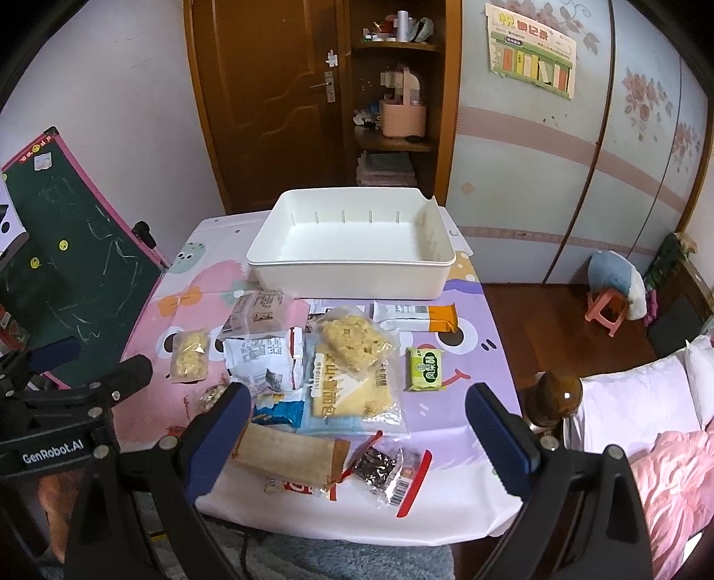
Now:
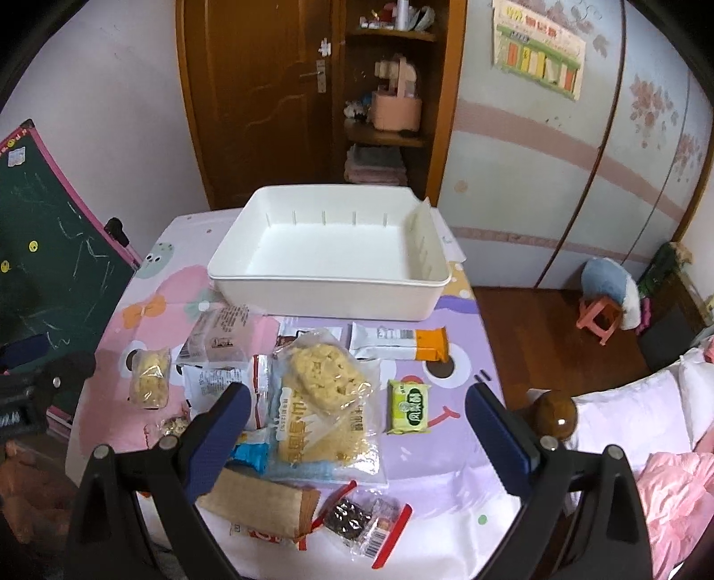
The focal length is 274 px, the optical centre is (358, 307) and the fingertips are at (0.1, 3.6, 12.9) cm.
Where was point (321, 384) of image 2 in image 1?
[350, 345]
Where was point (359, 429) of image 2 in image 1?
[383, 384]
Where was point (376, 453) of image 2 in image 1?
[399, 406]
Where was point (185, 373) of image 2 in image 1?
[226, 345]
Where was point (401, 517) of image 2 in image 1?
[423, 464]
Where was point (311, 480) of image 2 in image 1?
[341, 433]
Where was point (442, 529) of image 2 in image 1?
[461, 479]
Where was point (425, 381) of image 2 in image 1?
[438, 348]
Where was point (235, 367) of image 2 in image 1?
[275, 336]
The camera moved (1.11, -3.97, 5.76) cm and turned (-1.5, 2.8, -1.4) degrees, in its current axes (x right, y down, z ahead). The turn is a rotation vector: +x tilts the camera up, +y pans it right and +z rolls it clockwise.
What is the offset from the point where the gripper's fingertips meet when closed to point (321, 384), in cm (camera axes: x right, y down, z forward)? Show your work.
Same point in image 1: (350, 345)
Lens distortion: small
Corrected for the turn = (350, 345) rotated by (1.5, -2.8, 1.4) degrees = (336, 337)
Parallax in y = 337 − 384 = -47 px
Pixels from centre = 337 − 307 = 30 px
Depth = (focal length × move down − pixels from centre × move ahead) / parallax = (274 × (-3.97) − 30 × 5.76) / (-47) = (-1087.78 − 172.8) / (-47) = -1260.58 / (-47) = 26.8 cm
Right of the camera ≈ -3.7 cm
Down from the camera ≈ 7.8 cm
From the fingertips = (right, down, depth) − fingertips = (-3.7, 7.8, 26.8) − (0.1, 3.6, 12.9) = (-3.8, 4.2, 13.9) cm
Would closing now pinch that exact spot? no
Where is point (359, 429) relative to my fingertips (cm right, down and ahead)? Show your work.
Same point in image 1: (383, 384)
Lens distortion: too large to triangulate
Estimated depth ≈ 25.6 cm
Right of the camera ≈ 0.1 cm
Down from the camera ≈ 12.3 cm
From the fingertips = (right, down, depth) − fingertips = (0.1, 12.3, 25.6) − (0.1, 3.6, 12.9) = (0.0, 8.7, 12.7) cm
Would closing now pinch that exact spot? no
